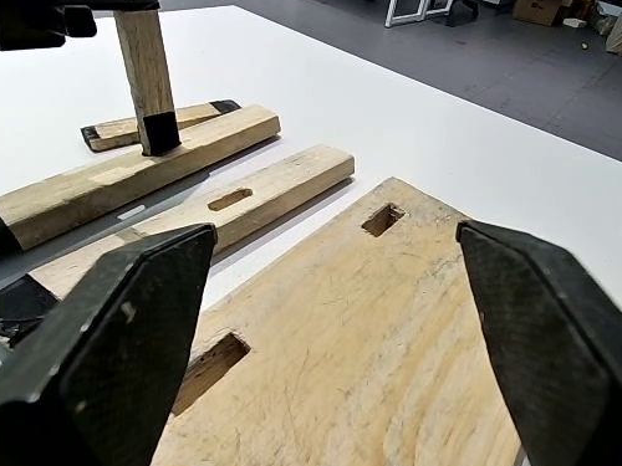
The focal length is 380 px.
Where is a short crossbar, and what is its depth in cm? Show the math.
Location: (143, 56)
Endpoints: (135, 11), (164, 152)
Size in pixels = sqrt((164 - 135)^2 + (152 - 11)^2) = 144 px
Real size: about 9.1 cm
Depth = focal length * real size / size in pixels = 380 * 9.1 / 144 = 24.0 cm
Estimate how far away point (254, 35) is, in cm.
57.8
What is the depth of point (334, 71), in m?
0.505
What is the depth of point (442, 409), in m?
0.156
